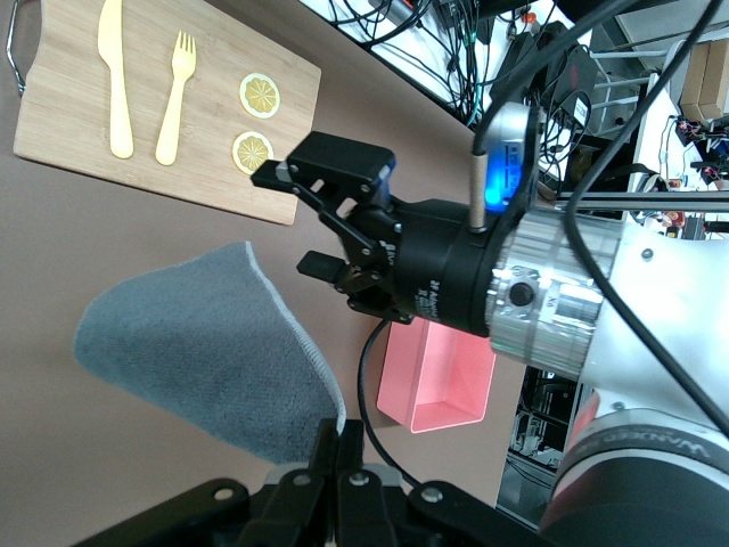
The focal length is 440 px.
- Pick the farther one: the spot at x=100, y=207 or the spot at x=272, y=362.
= spot at x=100, y=207
- Pick the farther one: the cloth near x=195, y=366 or the spot at x=429, y=302.
= spot at x=429, y=302
- Pick the farther one: the spot at x=203, y=244 or the spot at x=359, y=298.
= spot at x=203, y=244
- Pick the farther one: the spot at x=136, y=264 or the spot at x=584, y=511.
= spot at x=136, y=264
- Report the point-to-point distance between the cloth near x=195, y=366 and the spot at x=136, y=264. (in cm)
= 41.6
